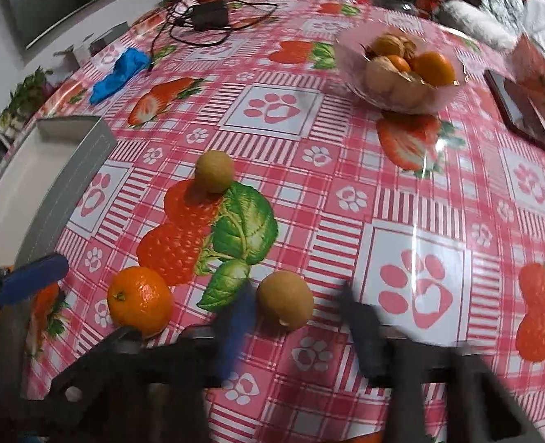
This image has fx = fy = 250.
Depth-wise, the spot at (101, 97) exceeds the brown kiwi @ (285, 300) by 6.1 inches.
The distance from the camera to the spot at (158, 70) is 10.7 inches.
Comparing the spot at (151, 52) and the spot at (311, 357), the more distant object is the spot at (151, 52).
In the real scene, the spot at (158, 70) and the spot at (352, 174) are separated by 11.6 inches, point to point.
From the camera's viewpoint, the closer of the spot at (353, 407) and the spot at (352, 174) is the spot at (353, 407).
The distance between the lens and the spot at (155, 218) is 6.2 inches.
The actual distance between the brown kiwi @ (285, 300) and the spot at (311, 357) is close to 1.4 inches.
